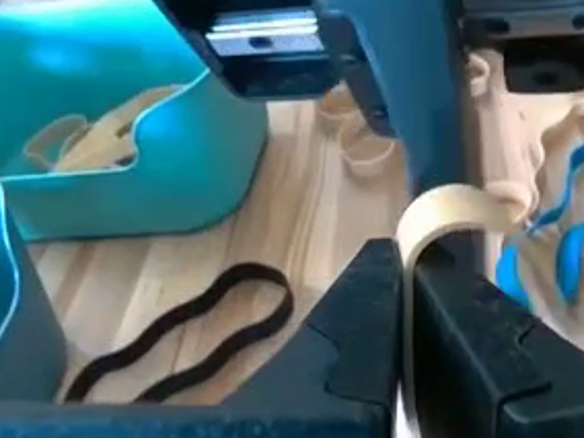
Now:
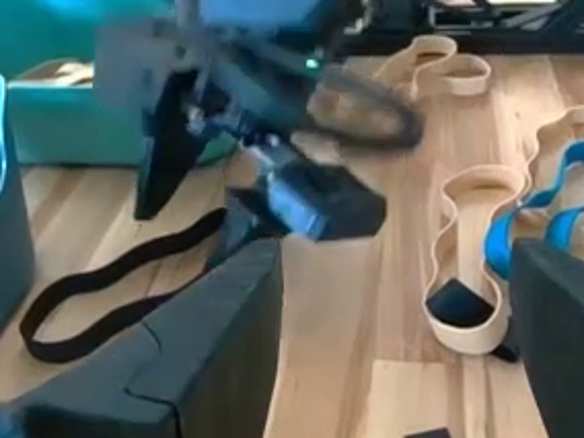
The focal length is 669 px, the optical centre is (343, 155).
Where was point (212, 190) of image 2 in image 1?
[225, 244]
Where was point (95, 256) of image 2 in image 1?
[121, 329]
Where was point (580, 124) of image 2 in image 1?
out of view
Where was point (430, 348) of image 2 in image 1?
hidden
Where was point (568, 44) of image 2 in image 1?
hidden
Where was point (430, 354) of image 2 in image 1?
hidden
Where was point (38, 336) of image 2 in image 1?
hidden
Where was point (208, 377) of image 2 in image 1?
on the gripper
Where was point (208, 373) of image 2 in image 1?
on the gripper
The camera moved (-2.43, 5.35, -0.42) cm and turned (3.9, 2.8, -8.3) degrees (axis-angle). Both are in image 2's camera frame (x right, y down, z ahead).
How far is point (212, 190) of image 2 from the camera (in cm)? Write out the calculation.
Match in image 1: (225, 244)
Lens distortion: small
With the camera's turn undone = (225, 244) rotated by (-3.9, -2.8, 8.3) degrees = (174, 271)
Shift in y = 271 - 190 = 81 px
Pixels from centre = 271 - 155 = 116 px
Depth = (focal length * move down - pixels from centre * move ahead) / shift = (669 * 5.35 - 116 * (-0.42)) / 81 = (3579.15 - (-48.72)) / 81 = 3627.87 / 81 = 44.8 cm
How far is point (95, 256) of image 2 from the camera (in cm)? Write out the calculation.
Match in image 1: (121, 329)
Lens distortion: small
With the camera's turn undone = (121, 329) rotated by (-3.9, -2.8, 8.3) degrees = (52, 344)
Shift in y = 344 - 256 = 88 px
Pixels from centre = 344 - 155 = 189 px
Depth = (focal length * move down - pixels from centre * move ahead) / shift = (669 * 5.35 - 189 * (-0.42)) / 88 = (3579.15 - (-79.38)) / 88 = 3658.53 / 88 = 41.6 cm
